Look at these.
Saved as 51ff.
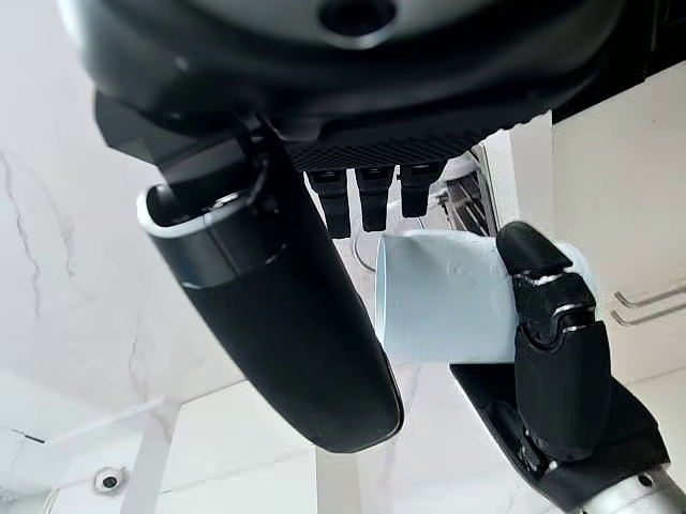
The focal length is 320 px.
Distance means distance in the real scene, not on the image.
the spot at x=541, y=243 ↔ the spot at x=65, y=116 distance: 0.917 m
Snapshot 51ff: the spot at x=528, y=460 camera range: 0.182 m
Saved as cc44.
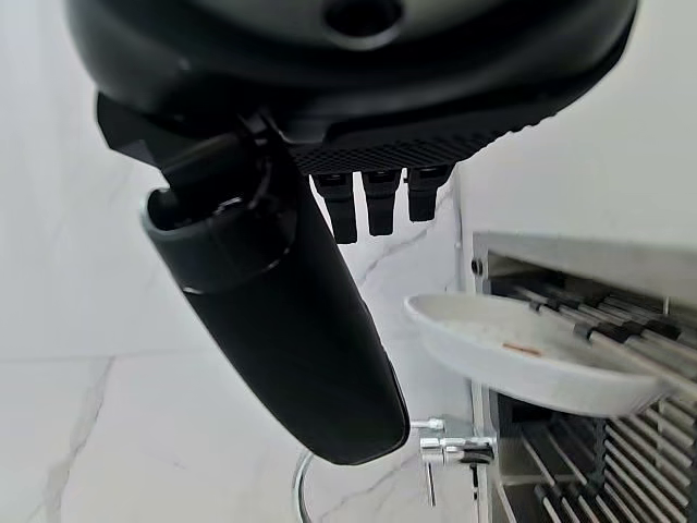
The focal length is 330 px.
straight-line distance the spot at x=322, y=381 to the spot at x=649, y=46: 0.241 m
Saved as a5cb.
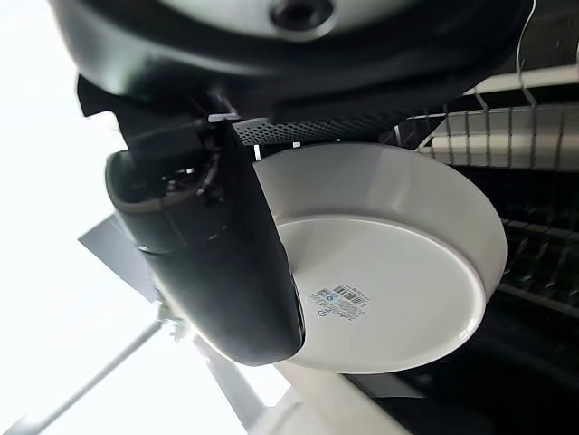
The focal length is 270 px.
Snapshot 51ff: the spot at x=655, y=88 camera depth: 0.343 m
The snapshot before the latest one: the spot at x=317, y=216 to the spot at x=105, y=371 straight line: 0.662 m
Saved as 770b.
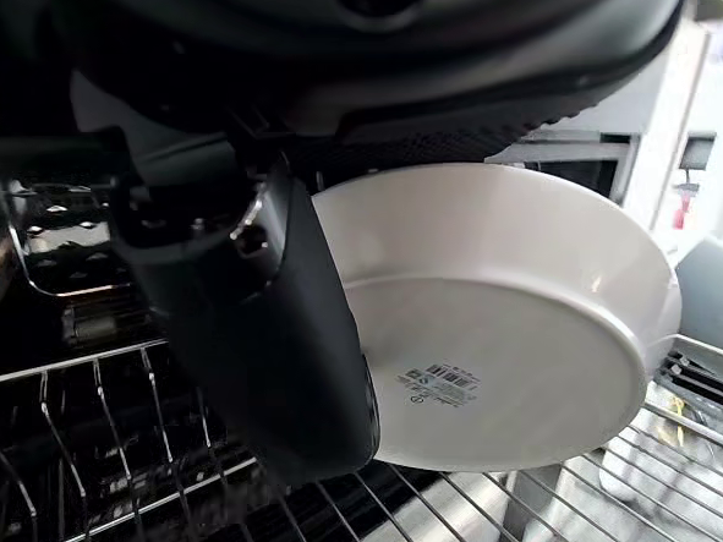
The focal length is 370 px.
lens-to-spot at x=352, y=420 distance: 0.089 m
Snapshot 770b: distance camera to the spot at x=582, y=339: 0.109 m
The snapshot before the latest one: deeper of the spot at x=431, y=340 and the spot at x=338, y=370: the spot at x=338, y=370
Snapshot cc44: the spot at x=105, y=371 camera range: 0.559 m
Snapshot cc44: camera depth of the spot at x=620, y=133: 0.204 m
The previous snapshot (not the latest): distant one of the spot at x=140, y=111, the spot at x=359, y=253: the spot at x=359, y=253
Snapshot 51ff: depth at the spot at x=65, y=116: 0.679 m
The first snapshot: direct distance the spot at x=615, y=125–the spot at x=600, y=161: 0.042 m
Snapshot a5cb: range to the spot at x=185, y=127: 0.052 m
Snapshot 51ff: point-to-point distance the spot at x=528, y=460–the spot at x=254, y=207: 0.210 m
